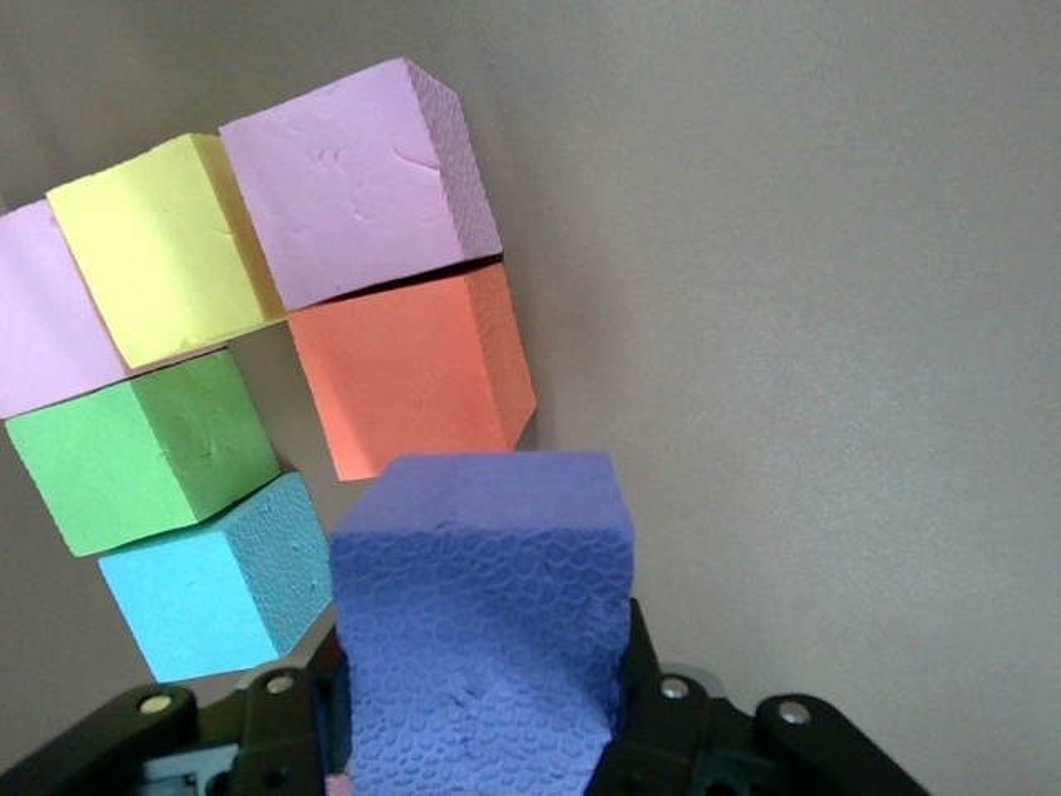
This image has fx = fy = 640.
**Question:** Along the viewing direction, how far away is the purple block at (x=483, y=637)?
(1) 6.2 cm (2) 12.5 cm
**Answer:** (2)

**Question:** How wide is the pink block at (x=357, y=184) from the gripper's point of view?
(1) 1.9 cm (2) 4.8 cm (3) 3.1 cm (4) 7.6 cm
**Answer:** (4)

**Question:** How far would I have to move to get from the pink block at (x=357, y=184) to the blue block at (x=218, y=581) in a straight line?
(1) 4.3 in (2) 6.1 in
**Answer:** (2)

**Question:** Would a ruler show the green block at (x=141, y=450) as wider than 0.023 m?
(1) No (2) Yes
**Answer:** (2)

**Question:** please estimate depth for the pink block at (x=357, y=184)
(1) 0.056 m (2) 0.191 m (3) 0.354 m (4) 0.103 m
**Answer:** (2)

